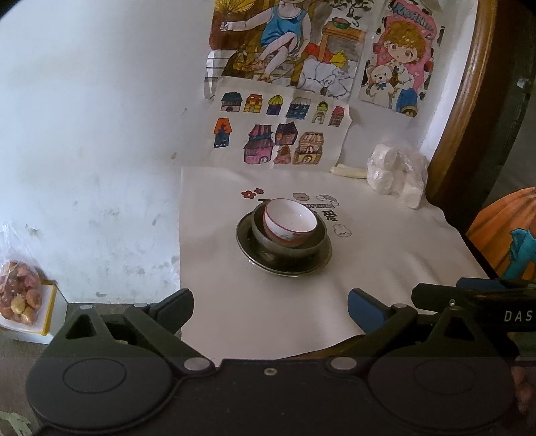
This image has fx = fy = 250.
estimated width of the red-rimmed white bowl located at (289, 223) = 8.5 cm.
nearer of the red-rimmed white bowl located at (289, 223) and the plastic-wrapped white pack located at (395, 170) = The red-rimmed white bowl.
